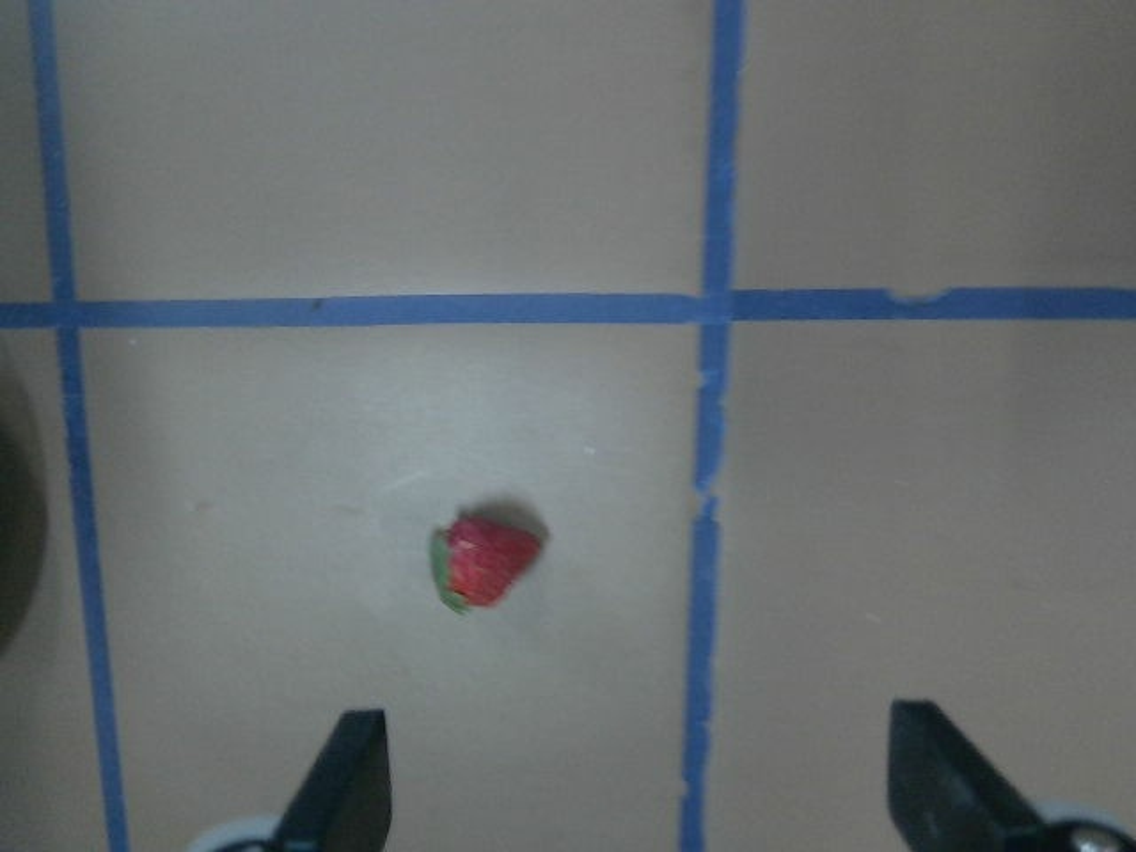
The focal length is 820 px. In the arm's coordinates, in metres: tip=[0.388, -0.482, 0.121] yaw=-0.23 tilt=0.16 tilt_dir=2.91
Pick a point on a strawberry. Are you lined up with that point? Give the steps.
Strawberry: at (480, 558)
Where the gripper would land: (668, 556)
Error right in the picture ≈ -0.062 m
Error up in the picture ≈ 0.003 m
Picture right, in the arm's axes = (cos(yaw), sin(yaw)) = (cos(-0.23), sin(-0.23)) = (0.974, -0.228)
Picture up, in the arm's axes = (-sin(yaw), cos(yaw)) = (0.228, 0.974)
Move = error right × picture right + error up × picture up = -0.062 × (0.974, -0.228) + 0.003 × (0.228, 0.974) = (-0.060, 0.017) m
Goal = tip + move = (0.388, -0.482) + (-0.060, 0.017) = (0.328, -0.465) m
Distance to move = √((-0.060)² + 0.017²) = 0.062 m
Lined up (within 0.02 m)? 0.062 ≥ 0.02, so no
